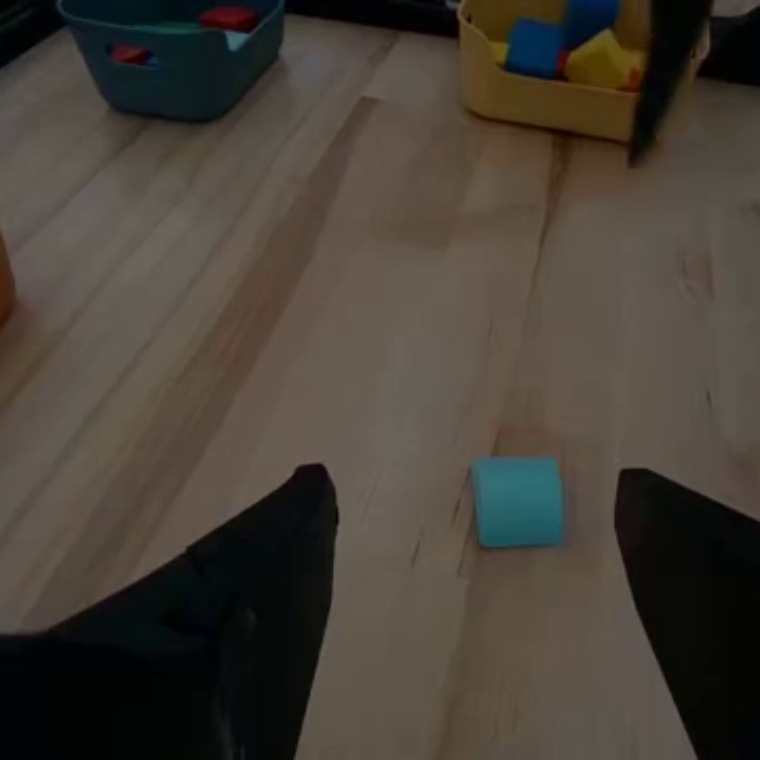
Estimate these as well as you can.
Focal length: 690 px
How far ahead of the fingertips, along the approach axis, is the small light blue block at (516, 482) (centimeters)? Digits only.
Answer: 12.2
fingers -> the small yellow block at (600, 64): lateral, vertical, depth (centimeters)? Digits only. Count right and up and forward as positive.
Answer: (+9.7, +10.0, +37.0)
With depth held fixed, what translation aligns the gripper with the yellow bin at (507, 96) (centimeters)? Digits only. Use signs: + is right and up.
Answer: (+4.1, +8.1)
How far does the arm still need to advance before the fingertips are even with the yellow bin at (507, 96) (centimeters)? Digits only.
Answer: 37.2
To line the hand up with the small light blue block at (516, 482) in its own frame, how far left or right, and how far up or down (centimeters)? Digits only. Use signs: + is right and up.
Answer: (+2.2, -6.0)
